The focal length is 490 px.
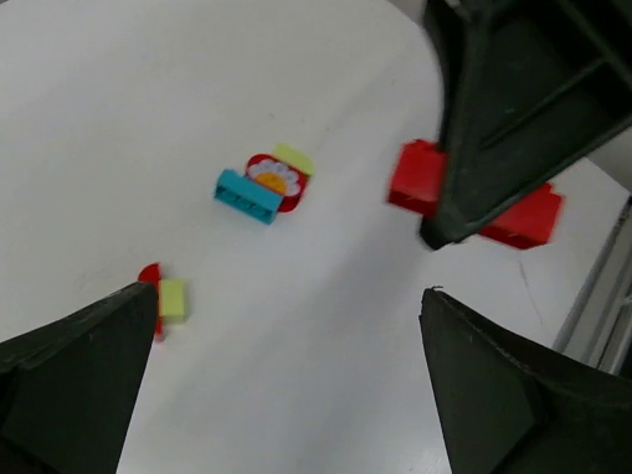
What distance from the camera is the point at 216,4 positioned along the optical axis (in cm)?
61.7

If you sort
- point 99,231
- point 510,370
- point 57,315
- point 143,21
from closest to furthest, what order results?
point 510,370 → point 57,315 → point 99,231 → point 143,21

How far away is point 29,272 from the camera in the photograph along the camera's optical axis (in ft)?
1.356

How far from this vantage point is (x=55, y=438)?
90mm

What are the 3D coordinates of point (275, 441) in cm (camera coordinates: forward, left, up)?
(40.7, 3.5, -17.3)

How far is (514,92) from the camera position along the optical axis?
181 mm

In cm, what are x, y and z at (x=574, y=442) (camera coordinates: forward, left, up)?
(6.6, -3.5, -2.8)

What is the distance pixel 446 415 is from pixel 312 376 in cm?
32.9

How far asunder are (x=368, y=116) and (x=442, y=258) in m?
0.198

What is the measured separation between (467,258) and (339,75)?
27.7 cm

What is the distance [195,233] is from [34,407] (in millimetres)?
395

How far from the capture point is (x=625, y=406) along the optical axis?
6.1 cm

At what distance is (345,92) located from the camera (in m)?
0.607

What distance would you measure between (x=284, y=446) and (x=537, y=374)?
14.37 inches

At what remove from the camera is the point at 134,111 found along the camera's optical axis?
51.5 centimetres

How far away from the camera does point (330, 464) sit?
412 millimetres

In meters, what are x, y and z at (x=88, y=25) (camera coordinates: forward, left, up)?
(0.548, 0.258, 0.241)

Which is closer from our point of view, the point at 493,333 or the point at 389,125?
the point at 493,333

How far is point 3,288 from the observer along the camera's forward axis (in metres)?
0.402

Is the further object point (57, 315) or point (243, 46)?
point (243, 46)

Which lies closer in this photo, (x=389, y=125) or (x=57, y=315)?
(x=57, y=315)

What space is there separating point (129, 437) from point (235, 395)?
0.293ft

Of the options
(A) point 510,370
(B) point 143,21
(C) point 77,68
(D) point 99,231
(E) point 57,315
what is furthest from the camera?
(B) point 143,21
